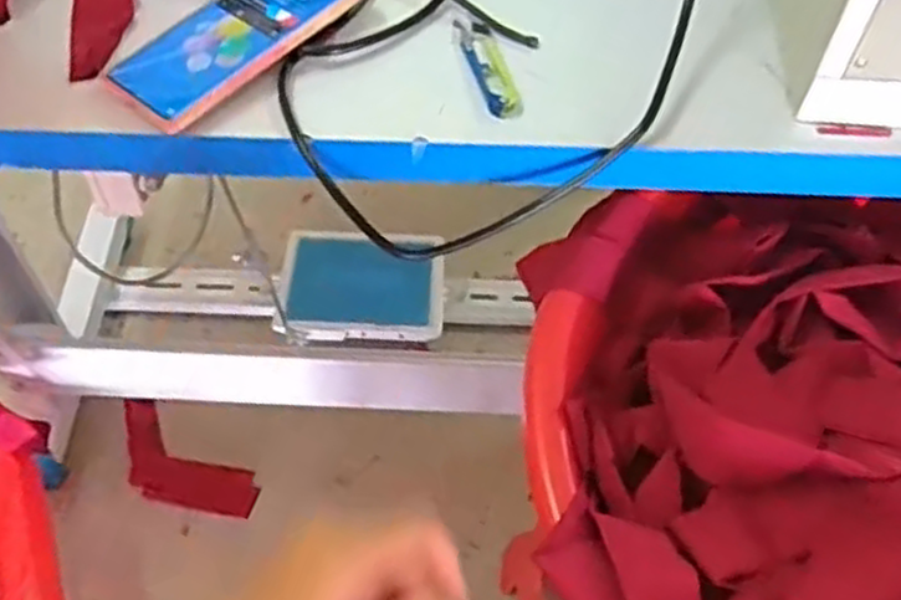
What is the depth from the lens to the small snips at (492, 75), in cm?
58.5
